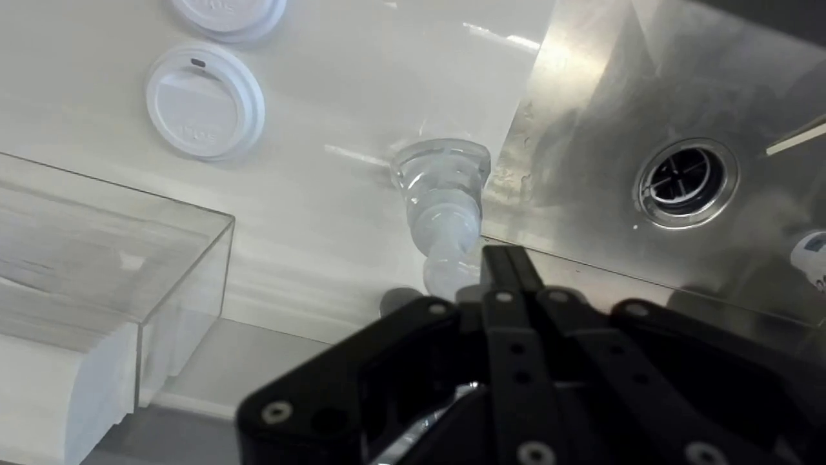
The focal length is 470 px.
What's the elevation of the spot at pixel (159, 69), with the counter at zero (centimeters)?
1.8
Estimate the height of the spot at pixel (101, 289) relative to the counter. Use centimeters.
12.5
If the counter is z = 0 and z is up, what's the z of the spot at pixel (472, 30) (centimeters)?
0.0
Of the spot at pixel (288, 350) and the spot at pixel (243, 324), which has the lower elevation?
spot at pixel (243, 324)
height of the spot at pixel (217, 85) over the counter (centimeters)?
1.8
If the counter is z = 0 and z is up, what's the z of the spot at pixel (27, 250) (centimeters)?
9.5
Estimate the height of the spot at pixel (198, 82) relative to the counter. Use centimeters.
1.8
